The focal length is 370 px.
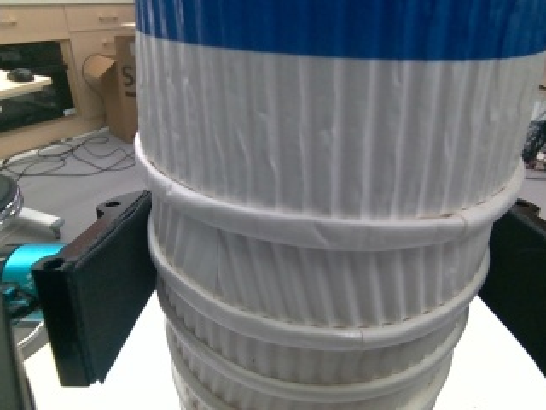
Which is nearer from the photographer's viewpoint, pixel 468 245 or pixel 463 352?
pixel 468 245

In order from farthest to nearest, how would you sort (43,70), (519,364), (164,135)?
1. (43,70)
2. (519,364)
3. (164,135)

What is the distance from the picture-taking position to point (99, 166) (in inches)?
85.04

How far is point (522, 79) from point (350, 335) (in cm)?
4.2

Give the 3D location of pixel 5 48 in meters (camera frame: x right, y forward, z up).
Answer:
(-1.489, 2.060, 0.870)

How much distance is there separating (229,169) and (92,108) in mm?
2904

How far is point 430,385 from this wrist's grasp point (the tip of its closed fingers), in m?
0.05

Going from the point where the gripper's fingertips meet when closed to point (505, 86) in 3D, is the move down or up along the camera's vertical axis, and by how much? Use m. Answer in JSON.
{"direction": "up", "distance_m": 0.022}

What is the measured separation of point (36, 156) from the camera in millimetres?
2250

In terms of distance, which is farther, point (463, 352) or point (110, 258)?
point (463, 352)

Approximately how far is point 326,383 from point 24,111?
272.0cm

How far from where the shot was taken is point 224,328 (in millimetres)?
63

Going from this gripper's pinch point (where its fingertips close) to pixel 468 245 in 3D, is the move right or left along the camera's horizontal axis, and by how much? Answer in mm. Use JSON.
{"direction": "right", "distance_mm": 19}

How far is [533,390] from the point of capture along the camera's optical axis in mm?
353

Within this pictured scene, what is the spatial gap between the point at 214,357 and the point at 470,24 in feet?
0.21

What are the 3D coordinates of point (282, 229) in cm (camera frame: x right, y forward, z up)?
(0.1, 4.8, -0.3)

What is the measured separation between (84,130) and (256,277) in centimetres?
290.2

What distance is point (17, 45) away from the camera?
210.3 cm

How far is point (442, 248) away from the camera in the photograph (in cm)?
5.4

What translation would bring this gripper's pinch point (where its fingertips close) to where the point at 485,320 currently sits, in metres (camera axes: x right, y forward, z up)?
(0.240, 0.318, -0.129)

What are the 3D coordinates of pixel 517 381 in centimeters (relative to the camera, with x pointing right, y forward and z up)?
(24.2, 36.1, -17.5)

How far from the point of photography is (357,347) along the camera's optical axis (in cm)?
5.6

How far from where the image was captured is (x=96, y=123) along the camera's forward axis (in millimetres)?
2644

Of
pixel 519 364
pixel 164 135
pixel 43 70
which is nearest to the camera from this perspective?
pixel 164 135

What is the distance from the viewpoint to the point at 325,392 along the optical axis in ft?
0.20

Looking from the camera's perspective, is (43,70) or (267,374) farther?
(43,70)

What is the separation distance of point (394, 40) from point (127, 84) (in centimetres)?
256.2
